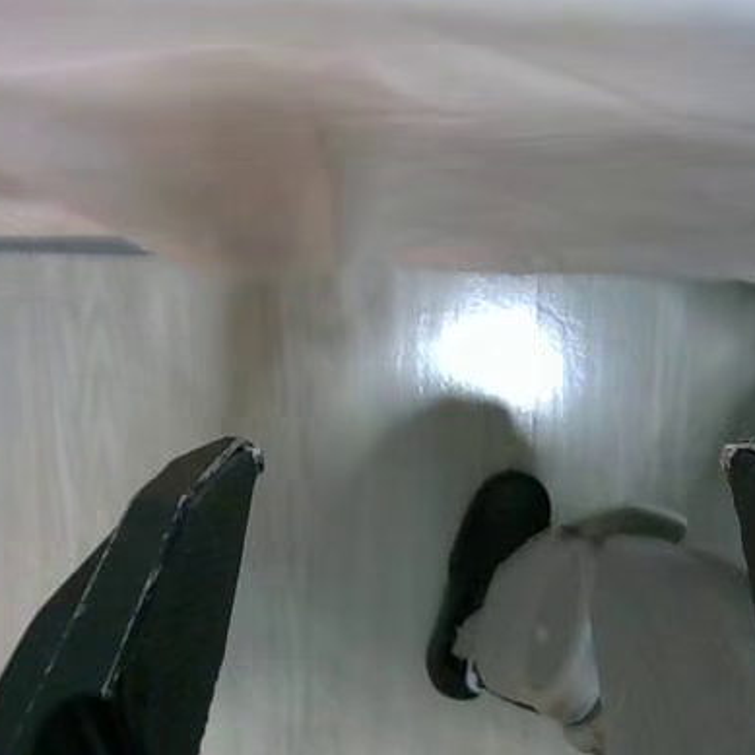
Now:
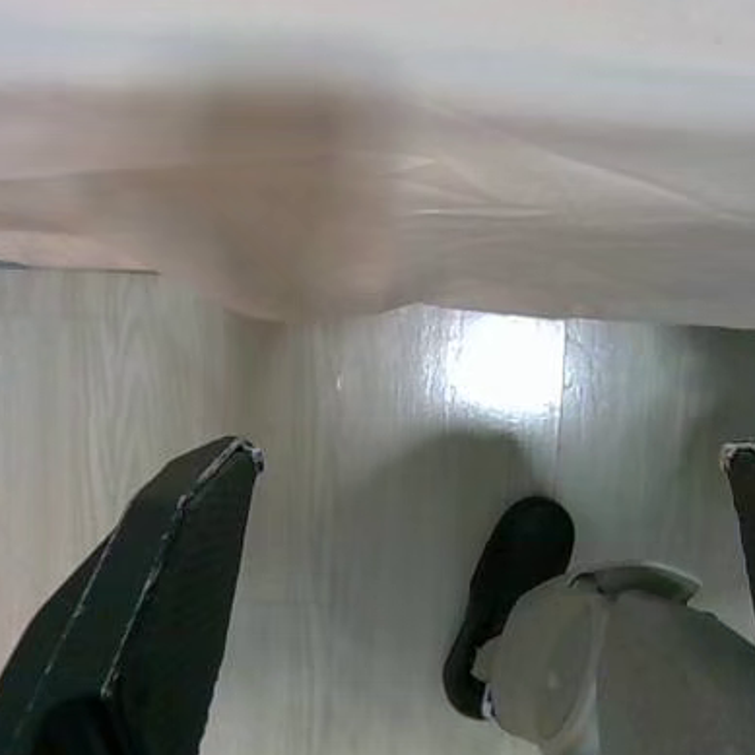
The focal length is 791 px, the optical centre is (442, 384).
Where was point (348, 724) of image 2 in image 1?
[329, 712]
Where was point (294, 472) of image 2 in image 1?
[265, 454]
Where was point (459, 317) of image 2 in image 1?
[430, 290]
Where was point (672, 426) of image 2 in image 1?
[651, 394]
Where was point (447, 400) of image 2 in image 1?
[420, 372]
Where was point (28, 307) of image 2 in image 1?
out of view
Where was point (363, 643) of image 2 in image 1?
[343, 627]
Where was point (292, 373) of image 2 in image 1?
[260, 352]
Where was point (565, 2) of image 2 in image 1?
out of view
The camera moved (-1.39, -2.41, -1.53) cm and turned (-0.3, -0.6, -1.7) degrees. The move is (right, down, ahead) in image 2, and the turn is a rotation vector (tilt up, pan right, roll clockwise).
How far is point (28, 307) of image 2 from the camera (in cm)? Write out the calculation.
Match in image 1: out of view, so can't triangulate
Depth by eye ≈ 63.1 cm
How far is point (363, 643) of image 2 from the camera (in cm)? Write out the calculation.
Match in image 1: (343, 627)
Lens distortion: small
Corrected for the turn = (343, 627) rotated by (0.3, 0.6, 1.7) degrees = (344, 619)
Shift in y = 619 - 643 = -24 px
Pixels from centre = 619 - 384 = 235 px
Depth = (focal length * move down - pixels from centre * move ahead) / shift = (791 * (-2.41) - 235 * (-1.53)) / (-24) = (-1906.31 - (-359.55)) / (-24) = -1546.76 / (-24) = 64.4 cm
